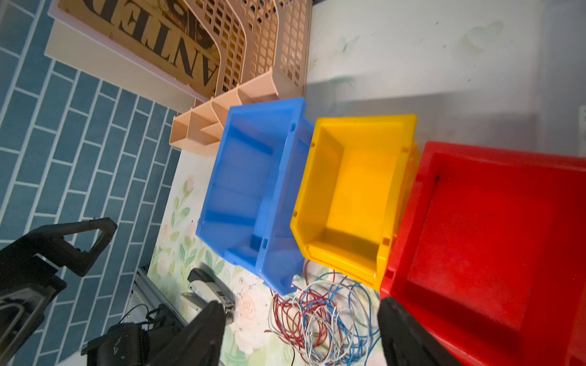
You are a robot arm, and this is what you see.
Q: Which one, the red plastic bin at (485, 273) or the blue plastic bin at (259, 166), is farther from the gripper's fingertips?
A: The blue plastic bin
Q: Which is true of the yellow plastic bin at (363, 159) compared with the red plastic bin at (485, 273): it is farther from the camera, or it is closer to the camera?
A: Farther
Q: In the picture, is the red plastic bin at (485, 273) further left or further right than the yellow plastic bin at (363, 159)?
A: Right
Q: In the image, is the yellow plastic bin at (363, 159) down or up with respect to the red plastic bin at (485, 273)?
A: Up
